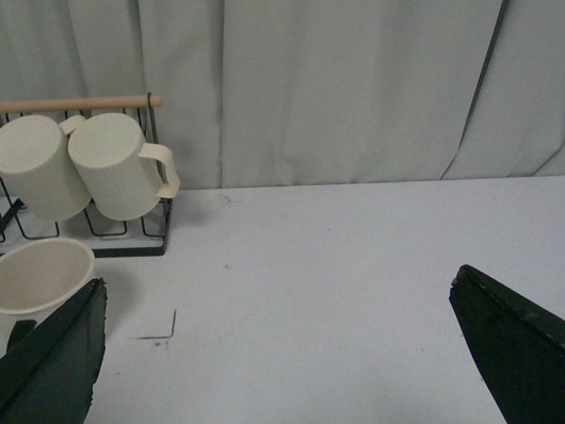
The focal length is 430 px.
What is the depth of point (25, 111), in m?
0.471
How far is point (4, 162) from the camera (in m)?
0.409
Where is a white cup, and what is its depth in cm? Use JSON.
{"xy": [112, 155], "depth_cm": 41.3}
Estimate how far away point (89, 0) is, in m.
0.459
